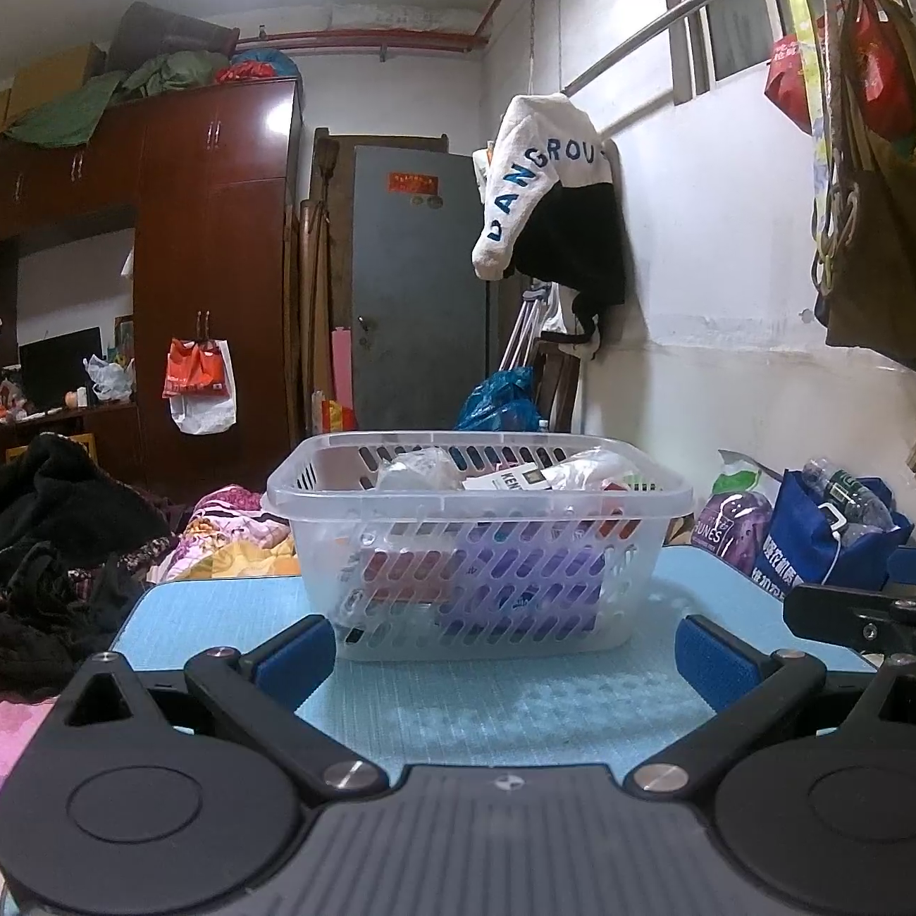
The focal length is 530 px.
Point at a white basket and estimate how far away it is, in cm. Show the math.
Pixel: (474, 573)
Opposite edges: (296, 546), (661, 546)
Apparent span = 661 - 296 = 365 px
Physical span ~ 24.7 cm
Depth = focal length * physical span / apparent span = 530 * 24.7 / 365 = 35.9 cm
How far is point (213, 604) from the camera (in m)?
0.40
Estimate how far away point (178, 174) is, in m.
1.75
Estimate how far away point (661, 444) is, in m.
1.38
